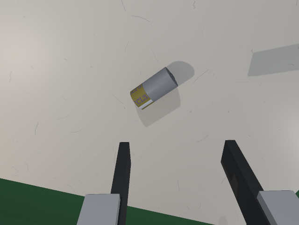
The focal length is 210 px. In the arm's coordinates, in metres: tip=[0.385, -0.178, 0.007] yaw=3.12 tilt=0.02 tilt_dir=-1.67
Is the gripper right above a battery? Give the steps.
Battery: pixel (154, 88)
Going straight down, the gripper lands at: (165, 93)
Error right in the picture ≈ -0.013 m
Error up in the picture ≈ 0.009 m
Picture right, in the arm's axes = (cos(yaw), sin(yaw)) = (cos(3.12), sin(3.12)) = (-1.000, 0.022)
Picture up, in the arm's axes = (-sin(yaw), cos(yaw)) = (-0.022, -1.000)
Move = error right × picture right + error up × picture up = -0.013 × (-1.000, 0.022) + 0.009 × (-0.022, -1.000) = (0.013, -0.009) m
New position = tip + move = (0.385, -0.178) + (0.013, -0.009) = (0.398, -0.187) m
Distance to move = √(0.013² + (-0.009)²) = 0.016 m
Lined up (within 0.02 m)? 0.016 < 0.02, so yes
